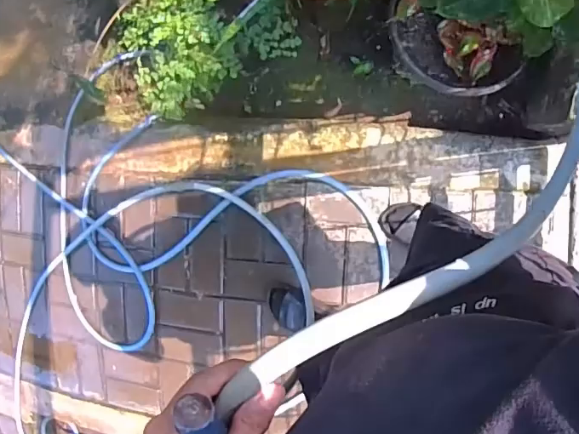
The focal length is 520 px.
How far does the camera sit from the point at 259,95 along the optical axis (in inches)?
54.62

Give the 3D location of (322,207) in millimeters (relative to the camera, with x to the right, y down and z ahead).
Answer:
(81, -23, 1267)

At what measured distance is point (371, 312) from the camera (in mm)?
300

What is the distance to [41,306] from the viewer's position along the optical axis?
150.7 cm

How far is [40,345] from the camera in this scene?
153.5 centimetres

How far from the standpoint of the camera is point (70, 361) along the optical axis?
4.981ft

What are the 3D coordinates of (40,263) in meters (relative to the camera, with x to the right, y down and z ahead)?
(-0.787, 0.137, 1.495)

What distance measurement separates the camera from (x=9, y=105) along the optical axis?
1485 millimetres

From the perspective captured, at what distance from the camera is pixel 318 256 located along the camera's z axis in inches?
51.25

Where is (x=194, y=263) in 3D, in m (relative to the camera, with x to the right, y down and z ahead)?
(-0.255, 0.120, 1.372)

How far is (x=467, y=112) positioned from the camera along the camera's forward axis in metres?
1.257

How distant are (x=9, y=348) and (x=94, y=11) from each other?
3.638 feet

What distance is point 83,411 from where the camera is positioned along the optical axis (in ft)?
5.216
